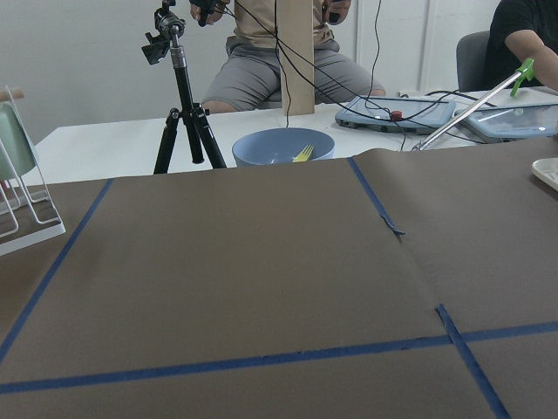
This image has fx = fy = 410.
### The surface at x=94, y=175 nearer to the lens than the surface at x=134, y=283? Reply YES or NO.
NO

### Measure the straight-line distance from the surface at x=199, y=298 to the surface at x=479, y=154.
About 51.3 cm

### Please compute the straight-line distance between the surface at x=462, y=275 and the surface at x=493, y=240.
About 8.1 cm

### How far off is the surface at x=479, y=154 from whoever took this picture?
About 66.2 cm

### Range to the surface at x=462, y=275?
About 41.3 cm

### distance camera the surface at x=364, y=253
About 45.5 cm

